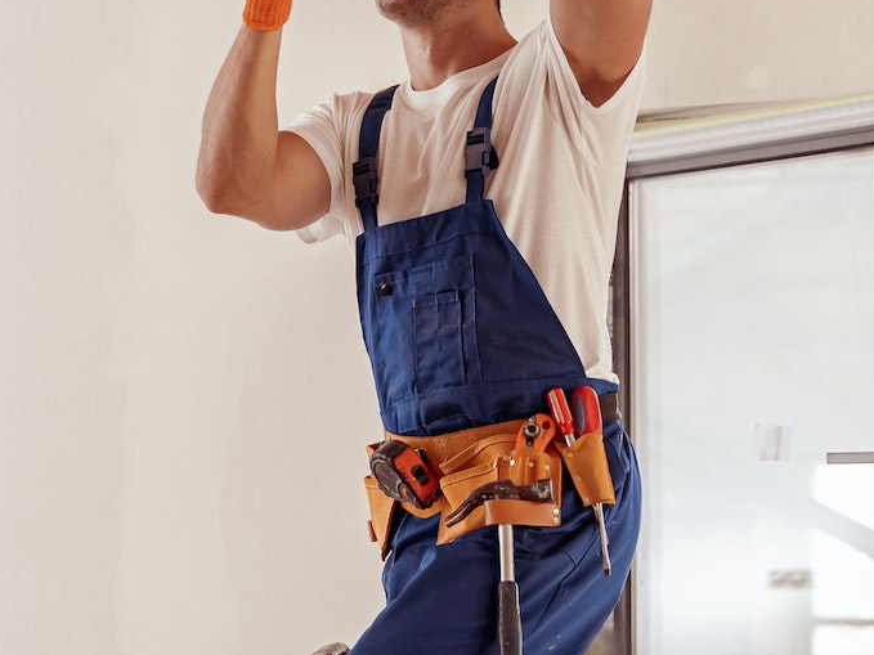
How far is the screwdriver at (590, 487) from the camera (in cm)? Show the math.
Edges: (578, 386), (610, 573)
Physical size across the view ~ 19.7 cm
Size in the image = sqrt((610 - 578)**2 + (573 - 386)**2) = 190 px
Focal length ~ 1640 px
Distance = focal length * physical size / size in the image = 1640 * 19.7 / 190 = 170.0 cm
